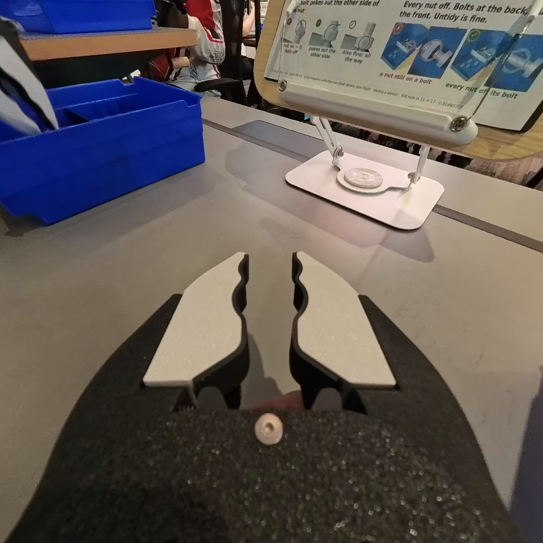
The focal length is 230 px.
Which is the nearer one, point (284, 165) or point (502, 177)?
point (284, 165)

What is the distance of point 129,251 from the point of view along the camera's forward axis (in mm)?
278

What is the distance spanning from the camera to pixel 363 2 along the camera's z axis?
0.745 feet

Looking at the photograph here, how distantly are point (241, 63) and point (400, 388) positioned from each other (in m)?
1.701

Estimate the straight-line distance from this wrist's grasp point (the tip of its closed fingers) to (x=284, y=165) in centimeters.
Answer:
34.2

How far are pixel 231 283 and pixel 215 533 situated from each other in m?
0.073

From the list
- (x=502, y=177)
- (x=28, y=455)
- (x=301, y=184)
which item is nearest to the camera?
(x=28, y=455)

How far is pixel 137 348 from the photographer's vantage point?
0.071 metres

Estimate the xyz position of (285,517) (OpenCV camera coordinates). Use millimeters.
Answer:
(2, 41, 38)

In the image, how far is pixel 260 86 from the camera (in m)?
0.309

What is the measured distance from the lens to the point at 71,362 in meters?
0.192

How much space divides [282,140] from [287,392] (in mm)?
510

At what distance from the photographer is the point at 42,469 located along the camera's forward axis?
147mm

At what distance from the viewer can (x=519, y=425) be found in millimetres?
164

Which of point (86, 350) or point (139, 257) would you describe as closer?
point (86, 350)

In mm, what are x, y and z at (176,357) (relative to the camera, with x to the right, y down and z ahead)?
(-29, 26, 68)

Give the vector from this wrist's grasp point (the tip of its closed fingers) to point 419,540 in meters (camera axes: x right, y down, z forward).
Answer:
(0.024, 0.053, -0.107)

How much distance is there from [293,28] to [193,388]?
1.260 ft

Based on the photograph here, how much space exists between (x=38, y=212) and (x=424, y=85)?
1.492 feet

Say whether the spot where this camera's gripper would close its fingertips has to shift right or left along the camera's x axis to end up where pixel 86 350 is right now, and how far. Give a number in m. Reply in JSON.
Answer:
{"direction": "left", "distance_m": 0.161}

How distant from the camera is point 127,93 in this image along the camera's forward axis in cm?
44.7

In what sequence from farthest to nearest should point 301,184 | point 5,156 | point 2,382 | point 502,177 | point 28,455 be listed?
1. point 502,177
2. point 301,184
3. point 5,156
4. point 2,382
5. point 28,455

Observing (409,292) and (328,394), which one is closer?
(328,394)

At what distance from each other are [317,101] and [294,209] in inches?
5.12

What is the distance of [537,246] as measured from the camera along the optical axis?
0.287 m

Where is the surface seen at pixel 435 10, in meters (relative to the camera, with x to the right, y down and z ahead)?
(0.143, -0.229, 0.200)

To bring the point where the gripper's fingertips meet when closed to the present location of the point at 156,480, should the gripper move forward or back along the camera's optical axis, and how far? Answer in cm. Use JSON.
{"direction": "back", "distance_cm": 10.1}
